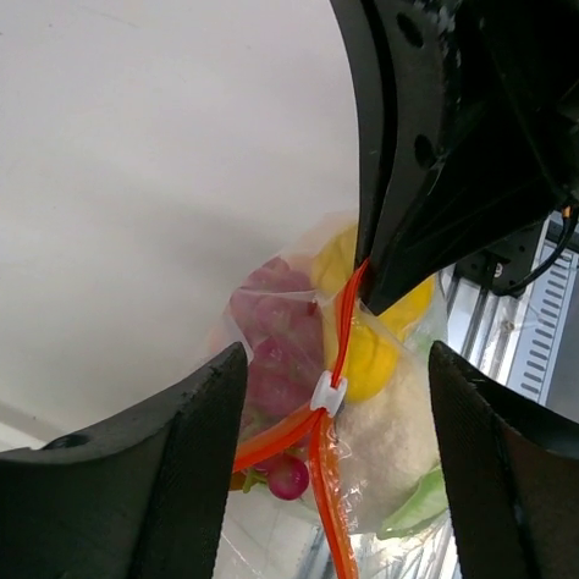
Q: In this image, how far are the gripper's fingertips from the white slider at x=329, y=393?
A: About 1.3 inches.
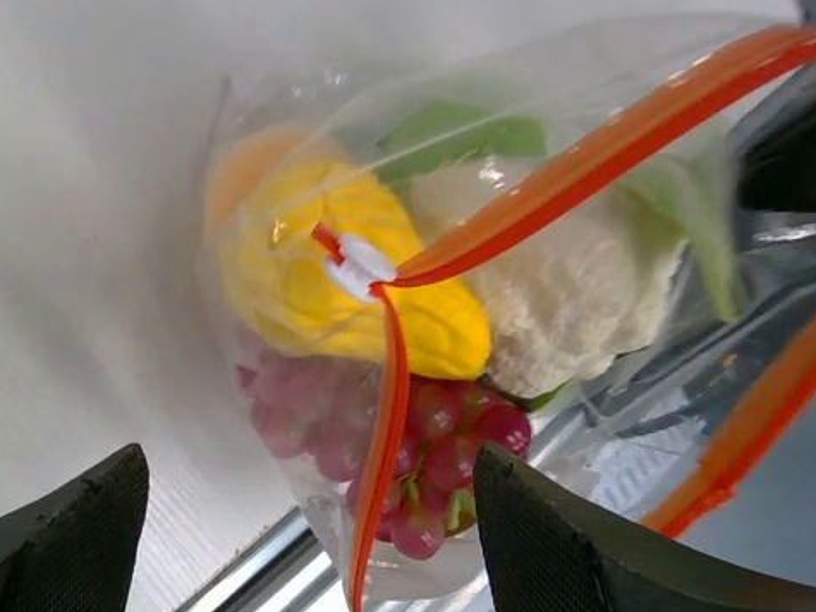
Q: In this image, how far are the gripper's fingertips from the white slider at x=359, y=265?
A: About 2.0 inches.
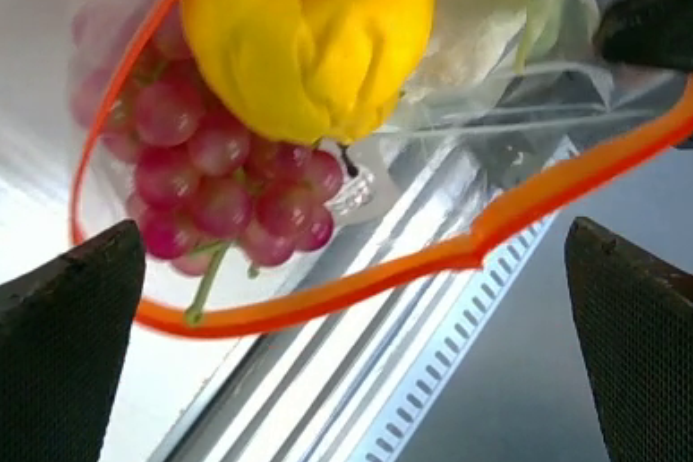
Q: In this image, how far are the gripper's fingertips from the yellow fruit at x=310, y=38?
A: About 1.6 inches.
